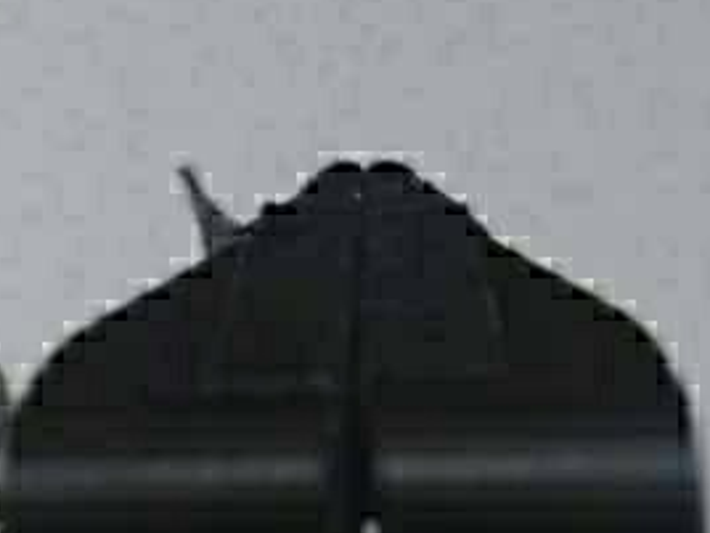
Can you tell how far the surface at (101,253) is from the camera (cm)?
approximately 56.7cm

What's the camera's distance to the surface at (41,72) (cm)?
approximately 61.3cm

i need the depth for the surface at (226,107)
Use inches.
approximately 23.7in

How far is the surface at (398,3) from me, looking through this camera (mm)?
approximately 627mm

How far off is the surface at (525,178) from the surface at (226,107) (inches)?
approximately 4.3in

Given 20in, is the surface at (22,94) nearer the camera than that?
nope

